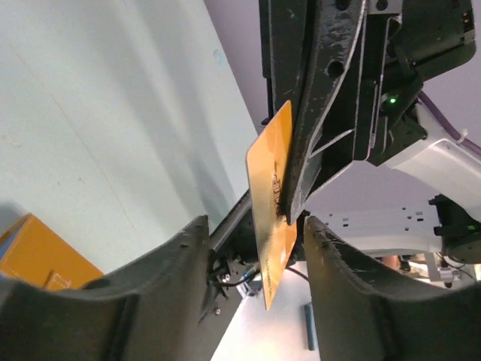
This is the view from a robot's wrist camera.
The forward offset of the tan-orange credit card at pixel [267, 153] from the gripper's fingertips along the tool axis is 1.2 cm.
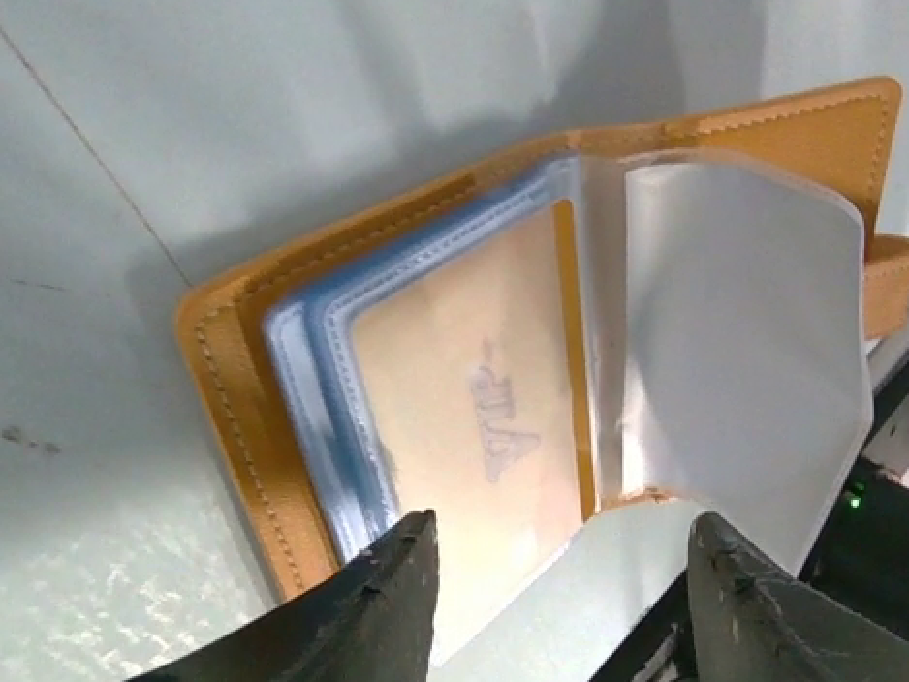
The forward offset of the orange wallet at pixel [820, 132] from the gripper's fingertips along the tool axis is 8.1 cm.
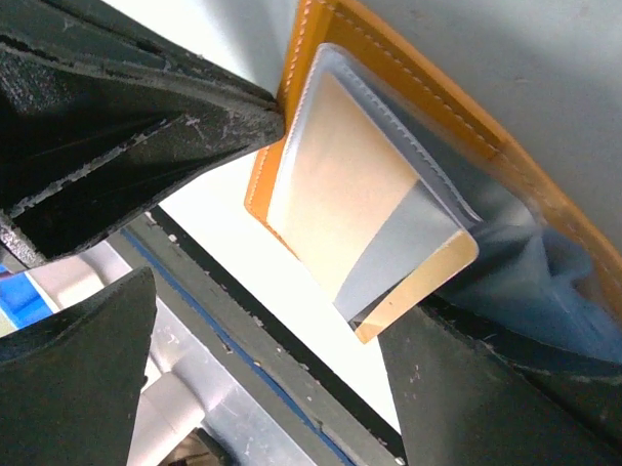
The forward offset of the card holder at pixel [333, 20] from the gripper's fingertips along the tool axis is 2.3 cm.
